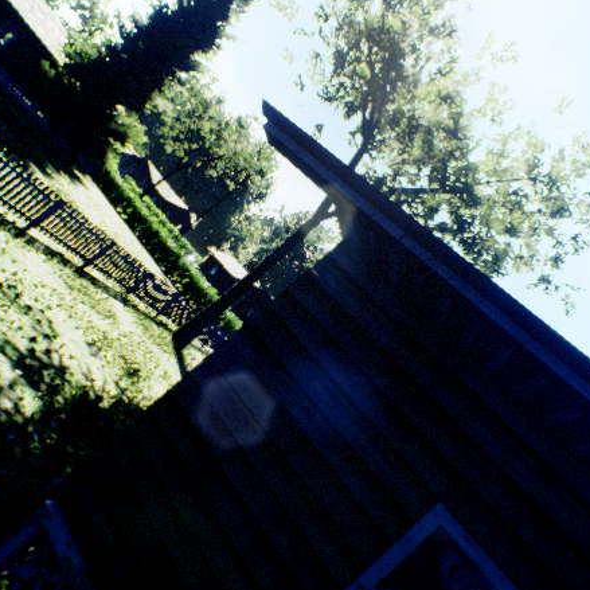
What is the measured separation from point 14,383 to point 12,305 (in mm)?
2413

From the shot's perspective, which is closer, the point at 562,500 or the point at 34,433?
the point at 562,500

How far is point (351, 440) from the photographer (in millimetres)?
3364

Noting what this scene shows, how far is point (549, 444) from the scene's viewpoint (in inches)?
122

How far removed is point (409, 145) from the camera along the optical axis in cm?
2413

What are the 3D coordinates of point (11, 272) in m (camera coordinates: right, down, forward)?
(-6.16, -0.49, 9.20)

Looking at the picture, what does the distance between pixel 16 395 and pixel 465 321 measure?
629cm

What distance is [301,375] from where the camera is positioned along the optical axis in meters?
3.64

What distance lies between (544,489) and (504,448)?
34cm

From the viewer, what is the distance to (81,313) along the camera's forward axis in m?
11.0

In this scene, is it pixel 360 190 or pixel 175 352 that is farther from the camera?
pixel 175 352

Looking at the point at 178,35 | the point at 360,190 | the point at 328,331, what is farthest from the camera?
the point at 178,35

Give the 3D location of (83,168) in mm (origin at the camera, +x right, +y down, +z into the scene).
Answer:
(-19585, -11697, 39531)

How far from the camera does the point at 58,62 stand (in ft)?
103

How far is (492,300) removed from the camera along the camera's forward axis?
7.55 ft

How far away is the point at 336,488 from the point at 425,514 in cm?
65

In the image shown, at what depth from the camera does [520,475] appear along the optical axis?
3.05 meters

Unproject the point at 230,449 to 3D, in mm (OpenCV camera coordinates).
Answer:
(-536, 1276, 3528)

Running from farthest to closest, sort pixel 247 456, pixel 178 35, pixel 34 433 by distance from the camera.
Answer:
pixel 178 35, pixel 34 433, pixel 247 456

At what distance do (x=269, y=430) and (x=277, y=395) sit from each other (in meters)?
0.29

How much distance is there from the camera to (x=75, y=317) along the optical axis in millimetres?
10430

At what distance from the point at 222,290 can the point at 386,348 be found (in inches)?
2564

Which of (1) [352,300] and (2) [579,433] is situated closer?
(2) [579,433]
